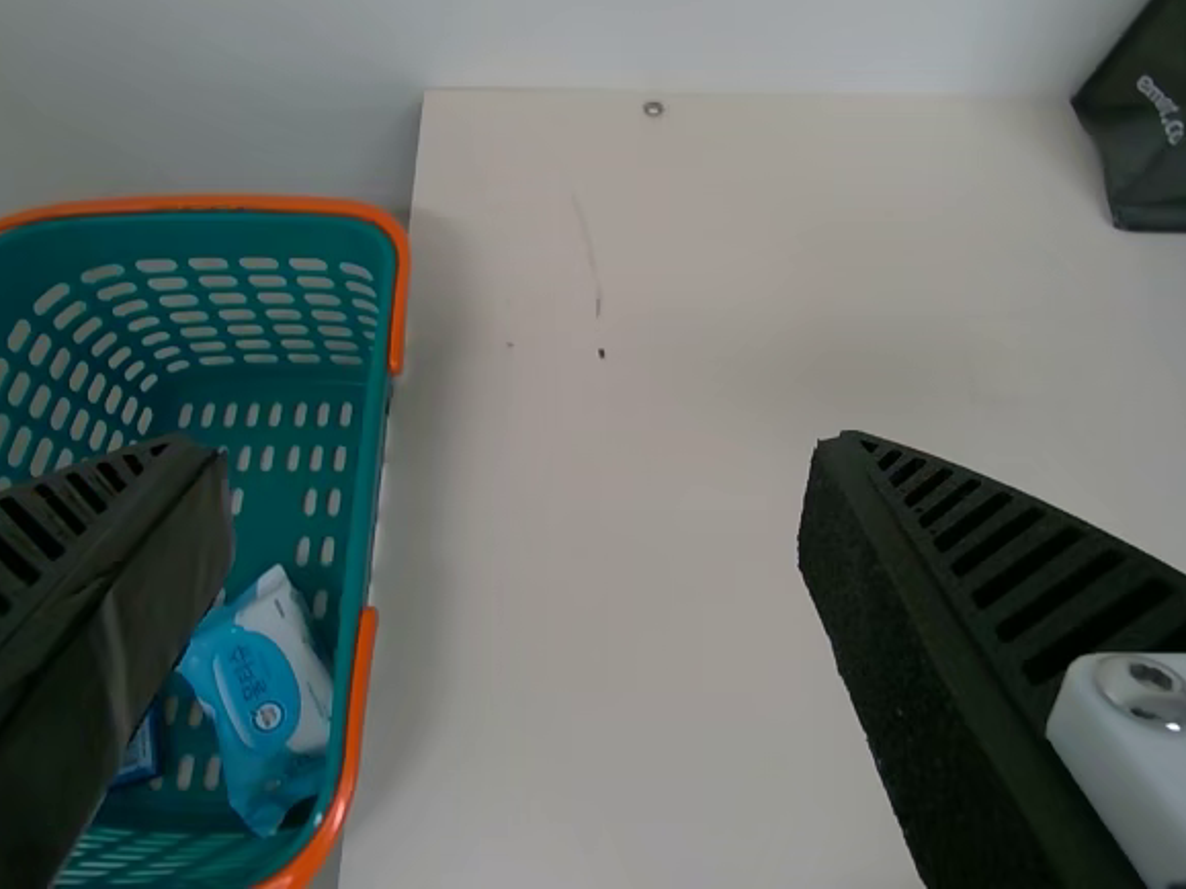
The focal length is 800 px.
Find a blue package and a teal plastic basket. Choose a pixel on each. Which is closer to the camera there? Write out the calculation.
Blue package: at (255, 672), depth ~ 49.4 cm
Teal plastic basket: at (95, 326), depth ~ 54.8 cm
Depths: 49.4 < 54.8
Closer to the camera: blue package
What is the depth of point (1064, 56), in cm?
56.6
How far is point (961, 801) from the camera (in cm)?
7.1
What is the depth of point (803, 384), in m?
0.490
